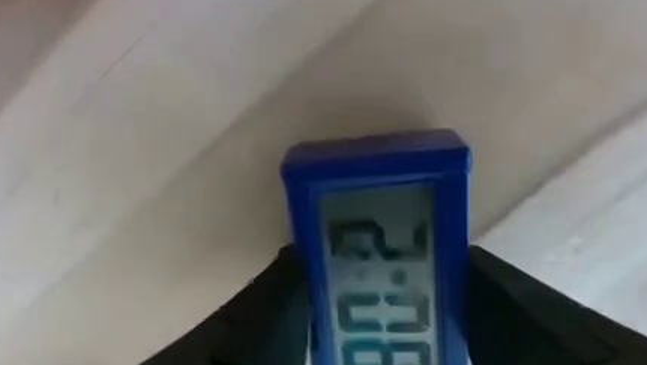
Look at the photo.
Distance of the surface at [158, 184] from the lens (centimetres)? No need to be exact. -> 11 cm
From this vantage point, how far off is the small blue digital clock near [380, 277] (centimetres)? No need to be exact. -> 10 cm
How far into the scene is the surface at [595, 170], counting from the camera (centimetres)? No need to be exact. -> 11 cm
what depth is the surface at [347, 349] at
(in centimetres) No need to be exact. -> 10 cm
